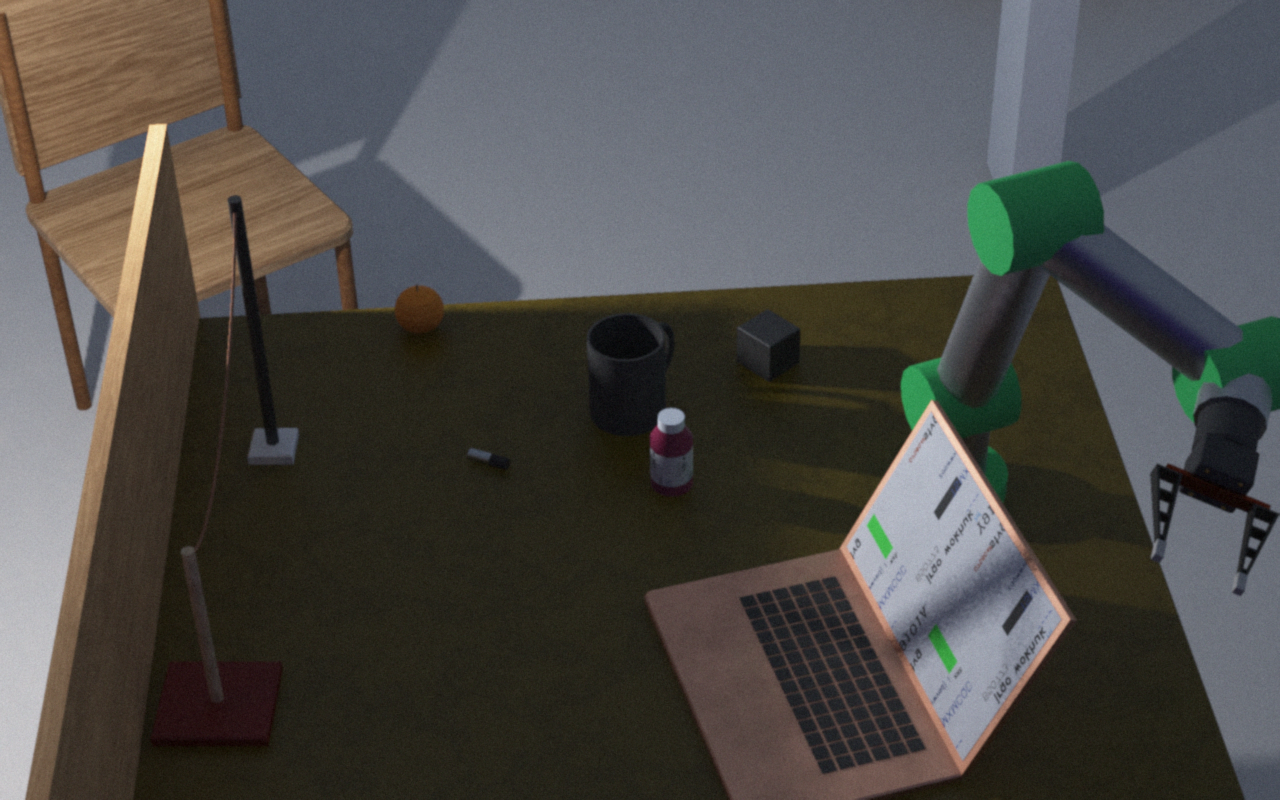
Prompt: How far apart, point to point, are the mug seen at (628, 372) and the bottle seen at (671, 454)? Report lengths in m. Digits only.
Response: 0.12

Prompt: Under 1 meter from the camera, the mug seen at (628, 372)?
Response: no

Prompt: What distance is there between the spot at (453, 271) and the spot at (905, 486)? Report lengths in m. Digits only.
Response: 2.18

Prompt: Depth reading at the laptop seen at (870, 640)? Report lengths in m. Digits only.
Response: 2.39

Prompt: What's the depth of the battery seen at (488, 459) in this frame? Report lengths in m. Digits only.
Response: 2.63

Prompt: So how far away from us is the bottle seen at (671, 454) in this picture? Report lengths in m. Digits only.
Response: 2.55

Prompt: How far apart are the laptop seen at (870, 640) and the battery seen at (488, 459) in real space, point to point? Report lengths in m. Digits only.
Response: 0.52

Prompt: Quick one: the spot at (453, 271) or the spot at (697, 697), which is farther out from the camera?
Response: spot at (453, 271)

